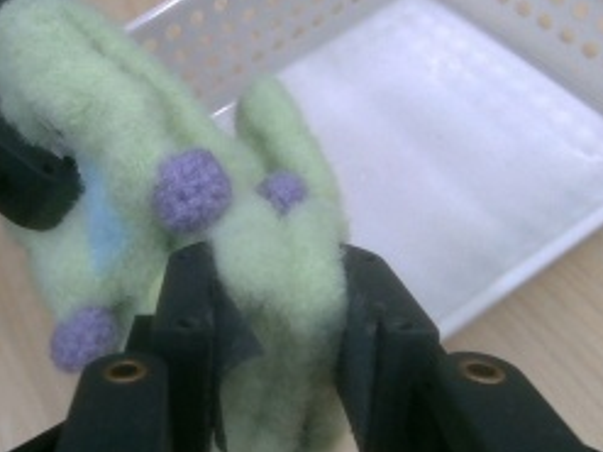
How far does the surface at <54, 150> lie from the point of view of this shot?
12.4 centimeters

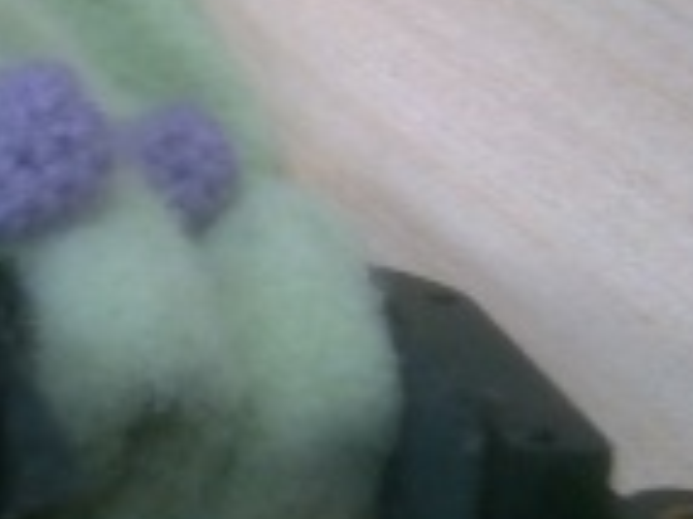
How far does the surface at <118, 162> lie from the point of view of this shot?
9.0 centimeters

